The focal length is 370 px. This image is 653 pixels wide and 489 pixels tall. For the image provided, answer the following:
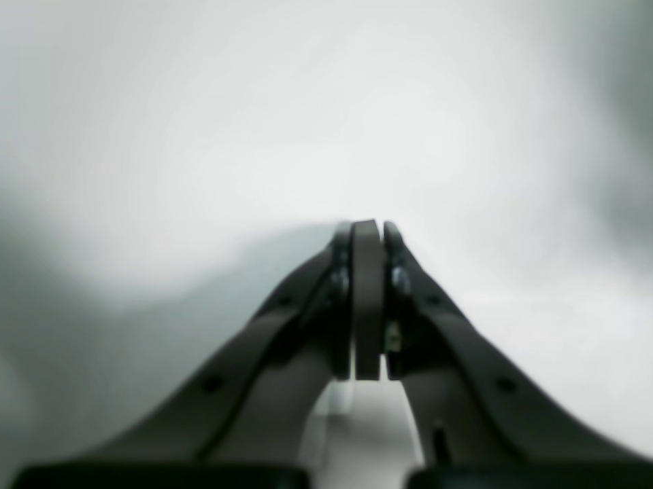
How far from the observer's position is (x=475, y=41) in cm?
12.4

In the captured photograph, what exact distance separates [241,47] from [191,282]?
0.087m

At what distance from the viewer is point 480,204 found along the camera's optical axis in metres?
0.124

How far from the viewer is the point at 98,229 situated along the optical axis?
14.5cm

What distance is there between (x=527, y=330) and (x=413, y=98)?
9.0 centimetres

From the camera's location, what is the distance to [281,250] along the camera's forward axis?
0.134 meters

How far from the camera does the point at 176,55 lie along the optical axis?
0.140 meters

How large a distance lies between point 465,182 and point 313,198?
53mm

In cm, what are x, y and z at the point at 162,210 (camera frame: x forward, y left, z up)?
(14.1, 5.9, 1.2)

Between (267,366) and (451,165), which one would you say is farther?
(451,165)

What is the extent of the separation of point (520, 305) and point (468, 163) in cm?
5.3

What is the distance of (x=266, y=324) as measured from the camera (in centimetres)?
7.9

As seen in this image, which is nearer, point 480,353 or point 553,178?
point 480,353

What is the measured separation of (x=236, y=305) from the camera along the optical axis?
0.137 meters

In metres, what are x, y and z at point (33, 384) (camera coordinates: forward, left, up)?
(0.151, 0.112, -0.054)

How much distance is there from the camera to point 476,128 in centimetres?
12.4

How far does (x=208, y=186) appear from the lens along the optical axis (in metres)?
0.138

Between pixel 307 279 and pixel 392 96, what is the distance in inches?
2.94

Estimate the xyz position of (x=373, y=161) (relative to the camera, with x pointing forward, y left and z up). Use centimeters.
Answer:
(12.9, -1.7, 2.9)

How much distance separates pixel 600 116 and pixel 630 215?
0.035 m
